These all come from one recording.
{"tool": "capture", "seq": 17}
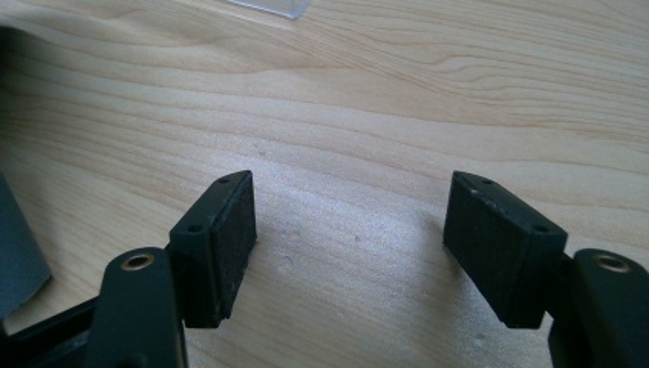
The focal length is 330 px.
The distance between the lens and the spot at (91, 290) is 10.1 centimeters.
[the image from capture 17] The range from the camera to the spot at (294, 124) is 13.3 centimeters.
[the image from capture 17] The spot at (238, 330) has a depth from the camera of 9.5 centimeters.
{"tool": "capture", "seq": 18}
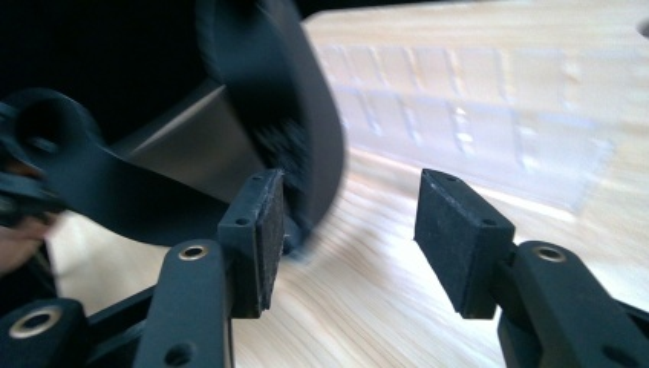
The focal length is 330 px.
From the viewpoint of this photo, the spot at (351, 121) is 30.1 centimeters away.
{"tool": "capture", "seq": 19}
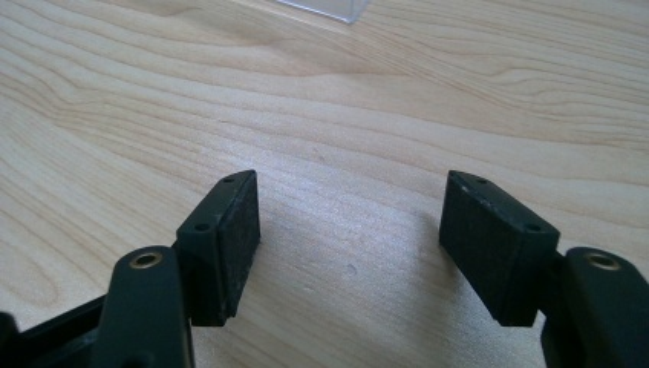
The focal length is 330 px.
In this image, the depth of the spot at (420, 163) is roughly 12.4 centimeters.
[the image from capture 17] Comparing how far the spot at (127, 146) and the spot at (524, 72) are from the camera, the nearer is the spot at (127, 146).
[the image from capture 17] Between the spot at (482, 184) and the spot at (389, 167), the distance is 4.3 centimeters.
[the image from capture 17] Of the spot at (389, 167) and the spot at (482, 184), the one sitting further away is the spot at (389, 167).
